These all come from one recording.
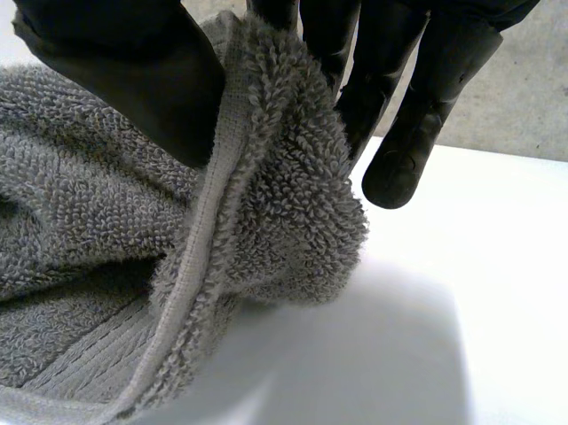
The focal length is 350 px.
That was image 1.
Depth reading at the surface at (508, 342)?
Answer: roughly 0.271m
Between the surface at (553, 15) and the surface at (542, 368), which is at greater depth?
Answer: the surface at (553, 15)
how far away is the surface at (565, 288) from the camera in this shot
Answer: roughly 0.314m
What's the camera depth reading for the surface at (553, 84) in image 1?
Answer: roughly 0.522m
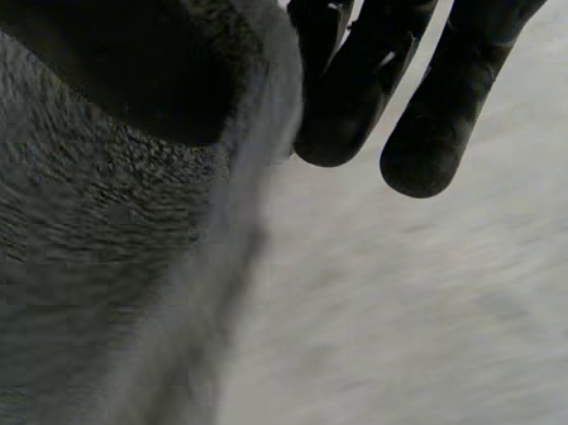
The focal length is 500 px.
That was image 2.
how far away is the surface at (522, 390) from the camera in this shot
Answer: roughly 0.498m
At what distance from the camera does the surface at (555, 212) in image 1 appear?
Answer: roughly 0.414m
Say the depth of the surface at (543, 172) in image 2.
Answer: roughly 0.569m
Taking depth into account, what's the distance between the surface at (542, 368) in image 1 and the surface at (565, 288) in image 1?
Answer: roughly 0.099m
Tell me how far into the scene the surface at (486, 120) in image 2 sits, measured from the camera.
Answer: roughly 0.599m
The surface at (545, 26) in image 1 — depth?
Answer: roughly 0.503m
